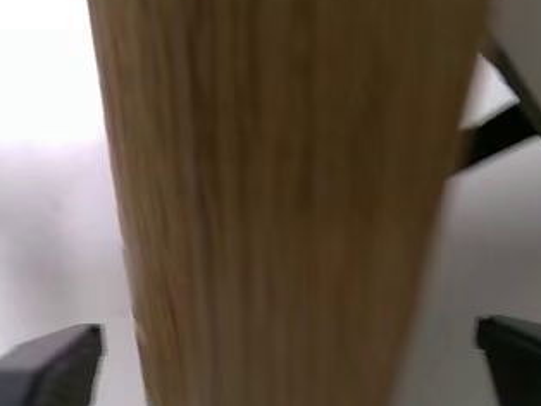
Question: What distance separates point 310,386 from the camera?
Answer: ~85 mm

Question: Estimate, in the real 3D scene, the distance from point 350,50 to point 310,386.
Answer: ~42 mm

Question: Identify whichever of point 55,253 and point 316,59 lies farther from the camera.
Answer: point 55,253

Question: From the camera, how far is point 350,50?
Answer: ~67 mm

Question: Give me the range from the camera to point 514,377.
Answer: ~93 mm

